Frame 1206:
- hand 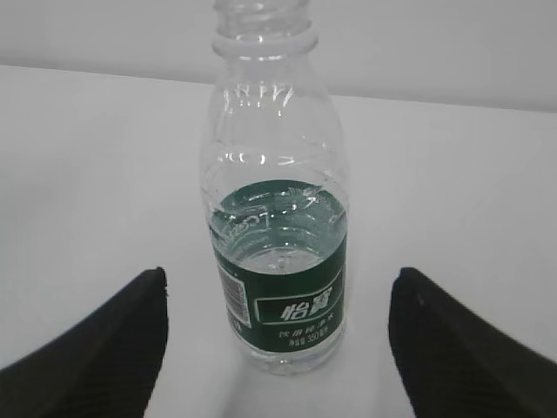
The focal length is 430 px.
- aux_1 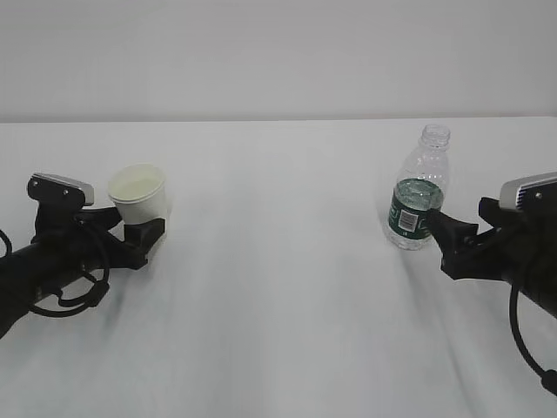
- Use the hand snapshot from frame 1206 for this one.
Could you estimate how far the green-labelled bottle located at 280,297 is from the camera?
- Its depth is about 17.2cm.
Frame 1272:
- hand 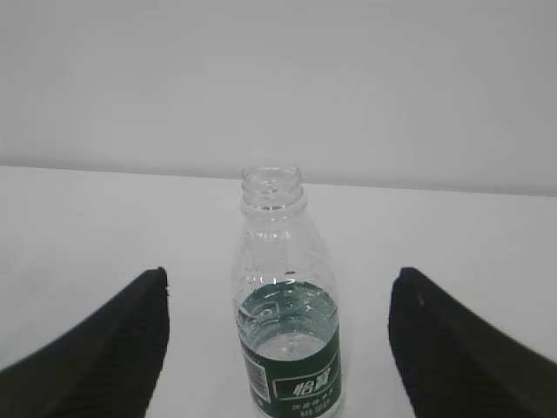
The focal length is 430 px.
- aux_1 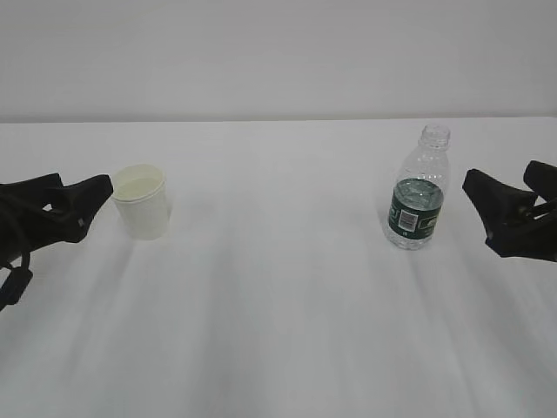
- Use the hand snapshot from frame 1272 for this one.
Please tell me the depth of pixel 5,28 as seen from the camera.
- Roughly 55.2cm.
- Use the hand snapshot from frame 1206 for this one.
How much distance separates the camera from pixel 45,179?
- Pixel 45,179 sits about 36.0cm away.
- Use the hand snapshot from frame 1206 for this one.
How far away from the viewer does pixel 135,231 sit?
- It's 30.3cm away.
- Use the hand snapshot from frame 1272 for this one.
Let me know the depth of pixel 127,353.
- 9.1cm, roughly.
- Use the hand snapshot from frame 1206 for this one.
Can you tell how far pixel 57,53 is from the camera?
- 55.1cm.
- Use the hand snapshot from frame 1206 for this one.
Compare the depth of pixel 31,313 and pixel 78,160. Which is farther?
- Pixel 78,160, by depth.
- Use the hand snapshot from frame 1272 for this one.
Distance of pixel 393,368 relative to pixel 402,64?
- Around 30.5cm.
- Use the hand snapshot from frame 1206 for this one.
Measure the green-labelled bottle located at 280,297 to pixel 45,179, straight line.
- Approximately 27.7cm.
